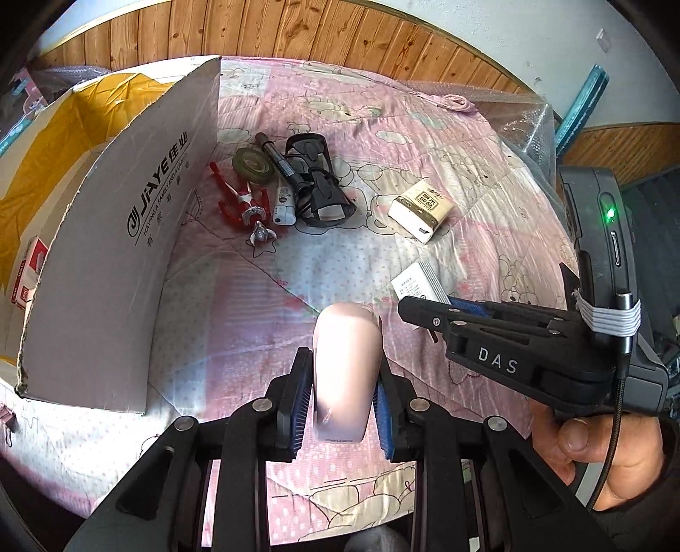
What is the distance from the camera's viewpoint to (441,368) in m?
0.210

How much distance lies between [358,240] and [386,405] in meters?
0.189

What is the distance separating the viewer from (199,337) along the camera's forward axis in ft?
0.551

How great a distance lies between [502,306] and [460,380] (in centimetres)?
8.7

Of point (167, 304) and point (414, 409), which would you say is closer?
point (414, 409)

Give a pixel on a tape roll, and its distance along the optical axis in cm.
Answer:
(253,166), 24.4 cm

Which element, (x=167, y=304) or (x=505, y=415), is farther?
(x=505, y=415)

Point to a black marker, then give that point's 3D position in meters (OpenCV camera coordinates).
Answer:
[279, 164], at (-0.063, -0.129, 0.245)

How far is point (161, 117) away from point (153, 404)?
19.3 centimetres

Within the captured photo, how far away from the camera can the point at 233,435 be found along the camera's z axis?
6.2 centimetres

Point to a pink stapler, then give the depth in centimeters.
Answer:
[347, 365], 8.7 centimeters

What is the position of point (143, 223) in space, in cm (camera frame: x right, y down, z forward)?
(-12.5, -4.1, 12.8)

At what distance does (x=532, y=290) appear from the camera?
0.996 ft

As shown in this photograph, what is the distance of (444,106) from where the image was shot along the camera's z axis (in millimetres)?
565

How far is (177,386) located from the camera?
147mm

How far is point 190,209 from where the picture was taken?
21.4 centimetres

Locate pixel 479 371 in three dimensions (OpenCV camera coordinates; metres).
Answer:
(0.063, 0.038, 0.101)

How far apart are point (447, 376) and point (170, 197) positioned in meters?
0.275

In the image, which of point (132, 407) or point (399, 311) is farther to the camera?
point (399, 311)

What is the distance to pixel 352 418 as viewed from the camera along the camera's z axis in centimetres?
9.0

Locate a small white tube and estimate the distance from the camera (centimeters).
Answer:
(285, 208), 22.1 centimeters

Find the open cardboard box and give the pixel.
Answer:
(106,238)
